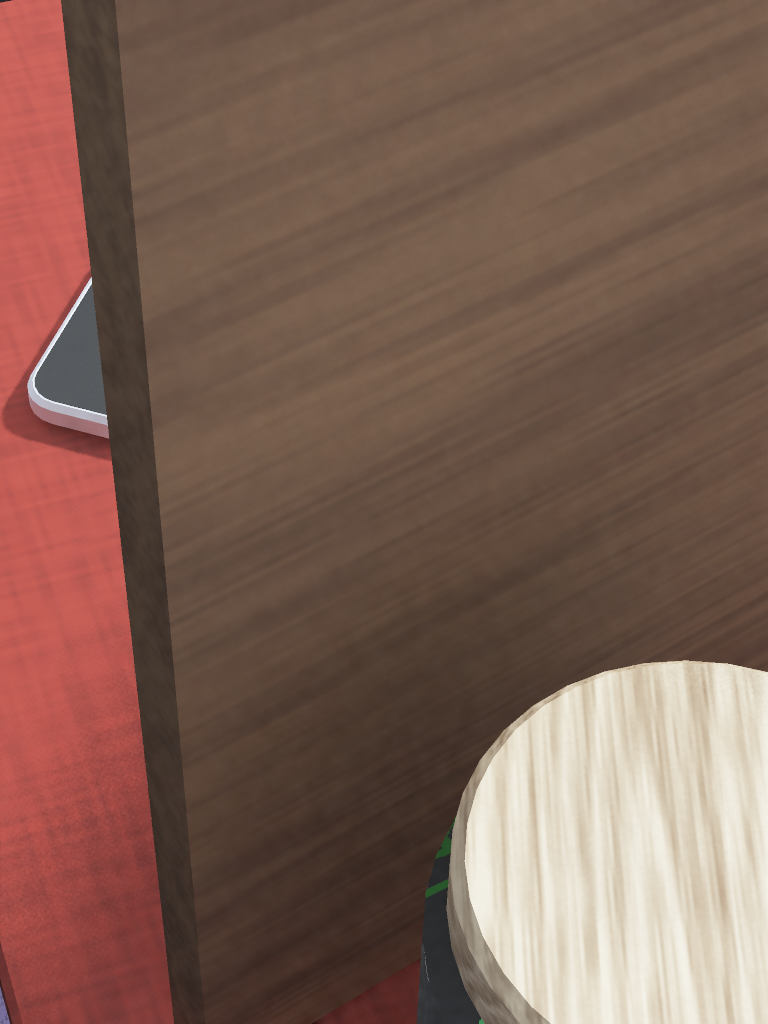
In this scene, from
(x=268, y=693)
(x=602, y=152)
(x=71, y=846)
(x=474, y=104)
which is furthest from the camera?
(x=71, y=846)

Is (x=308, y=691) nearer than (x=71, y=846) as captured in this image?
Yes

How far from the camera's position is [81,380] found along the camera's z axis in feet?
1.83

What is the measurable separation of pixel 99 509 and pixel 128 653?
47 mm

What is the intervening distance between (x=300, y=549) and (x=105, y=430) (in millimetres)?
233

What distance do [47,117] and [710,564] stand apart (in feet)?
1.02

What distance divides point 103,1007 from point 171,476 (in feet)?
0.62

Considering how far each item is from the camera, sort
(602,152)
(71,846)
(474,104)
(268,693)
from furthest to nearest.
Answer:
1. (71,846)
2. (268,693)
3. (602,152)
4. (474,104)

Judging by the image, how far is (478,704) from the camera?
0.40 m

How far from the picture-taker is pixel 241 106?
0.26m

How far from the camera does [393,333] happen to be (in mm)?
307

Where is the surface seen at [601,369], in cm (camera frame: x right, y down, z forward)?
(3.5, -2.3, 34.5)

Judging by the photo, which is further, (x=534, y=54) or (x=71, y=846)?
(x=71, y=846)

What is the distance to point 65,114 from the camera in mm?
644

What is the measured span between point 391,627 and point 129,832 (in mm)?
141

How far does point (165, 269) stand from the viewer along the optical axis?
0.886 ft

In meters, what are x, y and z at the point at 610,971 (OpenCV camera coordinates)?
(0.031, 0.062, 0.289)

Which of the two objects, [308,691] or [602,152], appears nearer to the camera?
[602,152]

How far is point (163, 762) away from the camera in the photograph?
0.36 metres

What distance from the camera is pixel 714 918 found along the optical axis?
0.29 metres

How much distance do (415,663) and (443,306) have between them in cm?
8.4

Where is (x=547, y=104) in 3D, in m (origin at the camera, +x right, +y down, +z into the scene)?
(0.022, -0.056, 0.293)

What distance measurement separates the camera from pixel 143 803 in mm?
482
